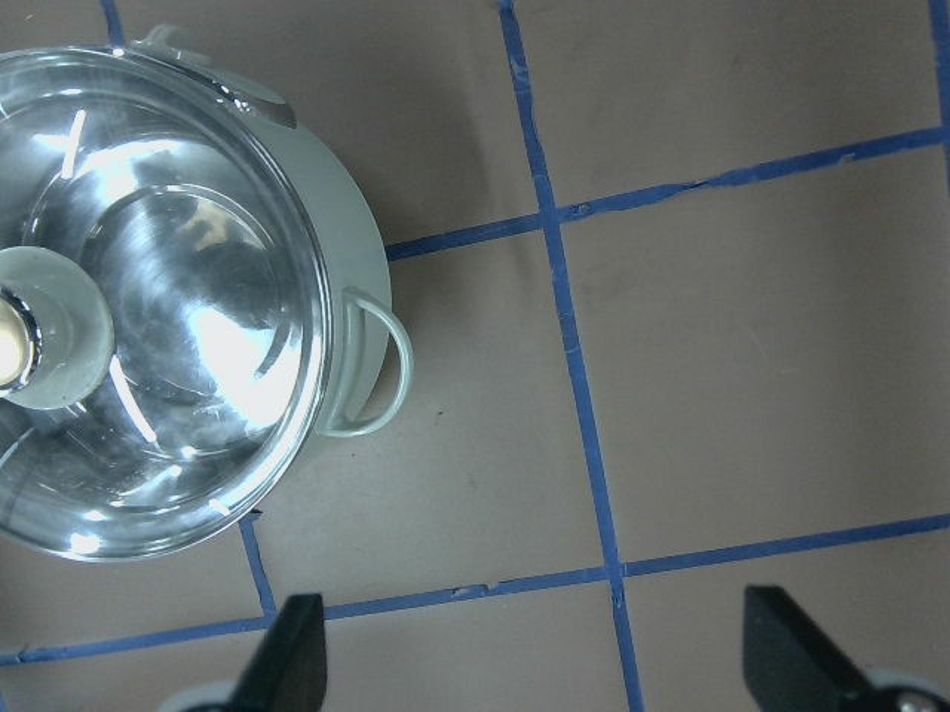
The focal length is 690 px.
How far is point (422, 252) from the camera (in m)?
0.433
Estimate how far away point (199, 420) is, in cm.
41.3
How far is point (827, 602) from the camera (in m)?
0.450
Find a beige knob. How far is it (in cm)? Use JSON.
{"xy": [15, 333], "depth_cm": 25.9}
